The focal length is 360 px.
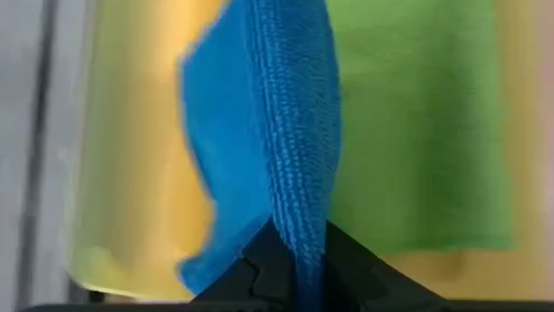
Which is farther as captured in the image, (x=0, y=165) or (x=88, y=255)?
(x=0, y=165)

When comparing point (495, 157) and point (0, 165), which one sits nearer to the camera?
point (495, 157)

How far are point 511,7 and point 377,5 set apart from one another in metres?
0.06

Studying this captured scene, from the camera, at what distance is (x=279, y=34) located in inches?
3.73

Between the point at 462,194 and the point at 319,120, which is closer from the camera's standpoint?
the point at 319,120

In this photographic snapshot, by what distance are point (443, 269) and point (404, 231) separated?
26mm

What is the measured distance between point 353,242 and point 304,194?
16 mm

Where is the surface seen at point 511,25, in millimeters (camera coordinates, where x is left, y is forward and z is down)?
(-115, 182, -64)

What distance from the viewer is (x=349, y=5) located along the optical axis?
0.19 m

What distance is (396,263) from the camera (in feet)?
0.59

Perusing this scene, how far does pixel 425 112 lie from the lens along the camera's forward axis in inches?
7.06

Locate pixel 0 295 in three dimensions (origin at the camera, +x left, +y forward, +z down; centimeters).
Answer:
(111.5, 139.3, 56.3)

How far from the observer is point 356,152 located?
0.586ft

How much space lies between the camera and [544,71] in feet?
0.57

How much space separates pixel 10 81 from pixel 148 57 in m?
1.70

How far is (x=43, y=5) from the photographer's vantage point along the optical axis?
1.53m

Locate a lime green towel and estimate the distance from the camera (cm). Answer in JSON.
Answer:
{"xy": [417, 104], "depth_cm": 18.0}

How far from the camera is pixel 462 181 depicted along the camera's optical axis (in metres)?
0.17
